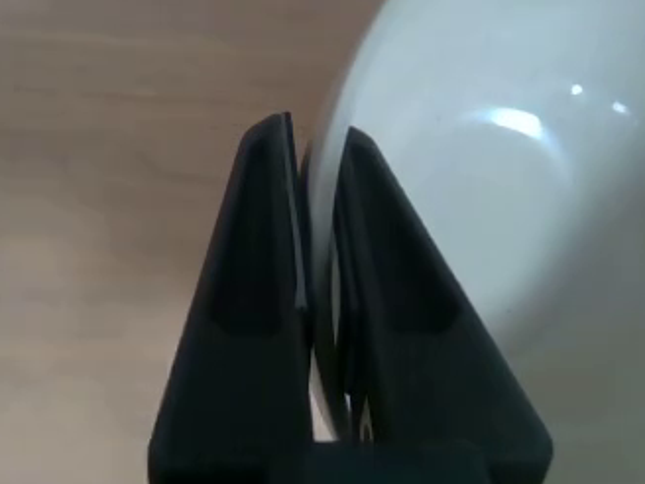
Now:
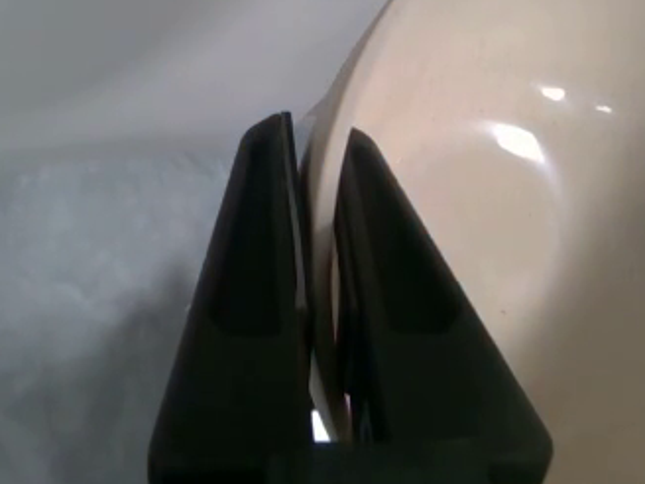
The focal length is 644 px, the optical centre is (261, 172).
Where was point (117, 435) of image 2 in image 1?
out of view
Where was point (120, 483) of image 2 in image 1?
out of view
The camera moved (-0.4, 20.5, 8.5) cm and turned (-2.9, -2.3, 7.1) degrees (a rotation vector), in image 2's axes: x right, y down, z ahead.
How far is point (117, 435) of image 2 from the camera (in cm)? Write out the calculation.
In image 1: out of view, so can't triangulate
Estimated depth ~ 73.1 cm
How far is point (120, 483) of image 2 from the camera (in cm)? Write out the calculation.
In image 1: out of view, so can't triangulate
Estimated depth ~ 73.1 cm
